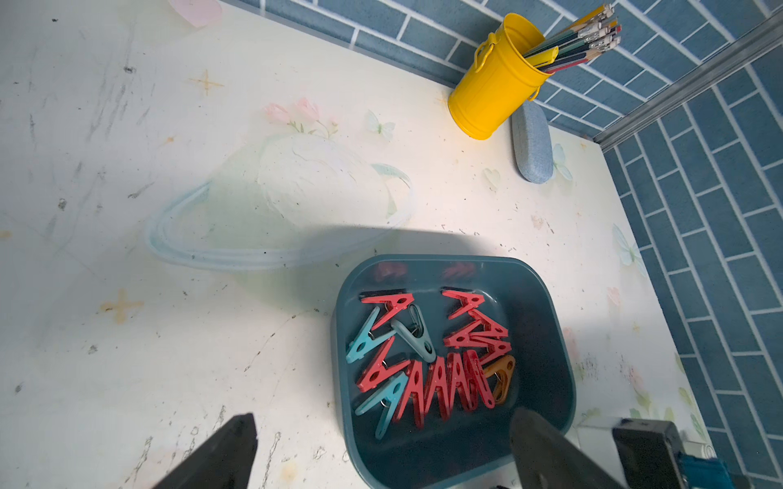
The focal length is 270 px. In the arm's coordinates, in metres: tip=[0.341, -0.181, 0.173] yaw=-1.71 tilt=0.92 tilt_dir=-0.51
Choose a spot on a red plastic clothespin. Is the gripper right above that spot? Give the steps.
Red plastic clothespin: pixel (471, 301)
Spot straight below the gripper: (299, 389)
Gap right in the image: about 0.185 m
Gap up in the image: about 0.084 m
Image right, in the arm's axes = (cos(yaw), sin(yaw)) = (cos(-1.71), sin(-1.71)) = (-0.139, -0.990)
Image up, in the arm's axes = (-sin(yaw), cos(yaw)) = (0.990, -0.139)
Move = gap right * image right + gap up * image up = 0.185 * (-0.139, -0.990) + 0.084 * (0.990, -0.139) = (0.057, -0.195) m
Goal = tip + move = (0.341, -0.181) + (0.057, -0.195) = (0.398, -0.376) m
Length of the move = sqrt(0.057^2 + (-0.195)^2) = 0.203 m
Lined up (within 0.02 m)? 0.203 >= 0.02, so no
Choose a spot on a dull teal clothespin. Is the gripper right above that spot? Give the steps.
Dull teal clothespin: pixel (387, 394)
Spot straight below the gripper: (299, 389)
Gap right in the image: about 0.076 m
Gap up in the image: about -0.005 m
Image right, in the arm's axes = (cos(yaw), sin(yaw)) = (cos(-1.71), sin(-1.71)) = (-0.139, -0.990)
Image up, in the arm's axes = (-sin(yaw), cos(yaw)) = (0.990, -0.139)
Move = gap right * image right + gap up * image up = 0.076 * (-0.139, -0.990) + (-0.005) * (0.990, -0.139) = (-0.016, -0.075) m
Goal = tip + move = (0.341, -0.181) + (-0.016, -0.075) = (0.325, -0.256) m
Length of the move = sqrt((-0.016)^2 + (-0.075)^2) = 0.077 m
Lined up (within 0.02 m)? 0.077 >= 0.02, so no
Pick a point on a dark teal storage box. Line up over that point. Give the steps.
Dark teal storage box: pixel (439, 455)
Spot straight below the gripper: (299, 389)
Gap right in the image: about 0.118 m
Gap up in the image: about -0.051 m
Image right, in the arm's axes = (cos(yaw), sin(yaw)) = (cos(-1.71), sin(-1.71)) = (-0.139, -0.990)
Image up, in the arm's axes = (-sin(yaw), cos(yaw)) = (0.990, -0.139)
Move = gap right * image right + gap up * image up = 0.118 * (-0.139, -0.990) + (-0.051) * (0.990, -0.139) = (-0.067, -0.110) m
Goal = tip + move = (0.341, -0.181) + (-0.067, -0.110) = (0.274, -0.291) m
Length of the move = sqrt((-0.067)^2 + (-0.110)^2) = 0.129 m
Already lined up (within 0.02 m)? 0.129 >= 0.02, so no
